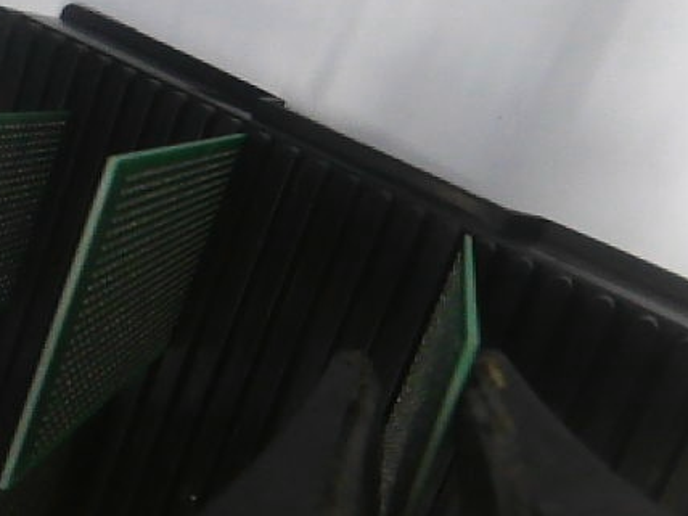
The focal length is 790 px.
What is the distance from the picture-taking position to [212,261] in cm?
20.6

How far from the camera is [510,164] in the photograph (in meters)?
0.207

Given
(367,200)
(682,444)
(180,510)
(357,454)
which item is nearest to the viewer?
(357,454)

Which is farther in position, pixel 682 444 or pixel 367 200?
pixel 367 200

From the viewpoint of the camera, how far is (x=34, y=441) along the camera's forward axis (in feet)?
0.470

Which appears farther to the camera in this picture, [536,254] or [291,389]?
[291,389]

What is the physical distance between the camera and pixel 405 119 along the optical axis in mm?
221

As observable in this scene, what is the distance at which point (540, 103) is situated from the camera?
20.4 centimetres

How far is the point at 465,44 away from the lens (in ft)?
0.704

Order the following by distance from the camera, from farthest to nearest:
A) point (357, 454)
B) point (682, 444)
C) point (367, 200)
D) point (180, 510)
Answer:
point (180, 510) > point (367, 200) > point (682, 444) > point (357, 454)

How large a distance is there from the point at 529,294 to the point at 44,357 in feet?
0.311

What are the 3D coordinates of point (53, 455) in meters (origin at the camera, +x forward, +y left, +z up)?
(0.205, 0.071, -0.048)

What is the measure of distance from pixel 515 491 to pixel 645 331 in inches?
3.65

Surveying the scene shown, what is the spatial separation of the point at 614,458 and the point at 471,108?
9.9 cm

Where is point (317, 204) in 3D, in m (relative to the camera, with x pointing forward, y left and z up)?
(0.194, 0.006, 0.013)

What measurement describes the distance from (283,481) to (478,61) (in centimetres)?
15.8

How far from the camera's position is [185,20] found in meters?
0.255

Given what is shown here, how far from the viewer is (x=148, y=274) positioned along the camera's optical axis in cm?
17.1

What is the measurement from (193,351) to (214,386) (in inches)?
0.42

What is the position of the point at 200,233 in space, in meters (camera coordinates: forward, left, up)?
(0.198, 0.035, 0.006)

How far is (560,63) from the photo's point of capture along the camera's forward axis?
0.666 feet

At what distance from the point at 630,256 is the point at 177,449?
12.5 centimetres

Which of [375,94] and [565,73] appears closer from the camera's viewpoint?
[565,73]
